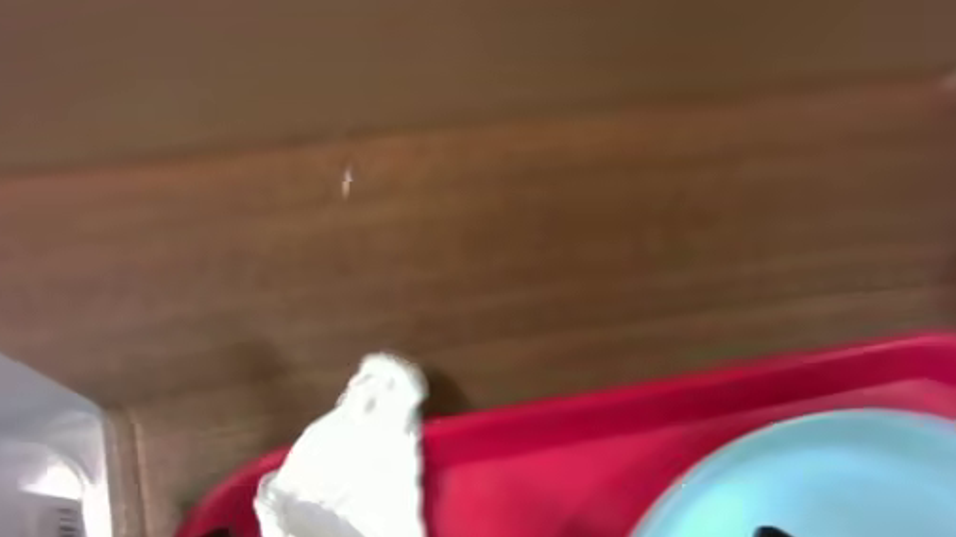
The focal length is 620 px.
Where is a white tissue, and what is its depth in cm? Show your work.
Pixel: (339, 500)
Edges: (262, 533), (420, 512)
Size in the image = sqrt((420 - 262)**2 + (533 - 512)**2) = 159 px
True size ~ 4.6 cm
Distance from the camera = focal length * true size / size in the image = 620 * 4.6 / 159 = 17.9 cm
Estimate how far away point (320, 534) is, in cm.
17.6
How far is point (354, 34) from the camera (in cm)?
26.4
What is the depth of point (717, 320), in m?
0.23
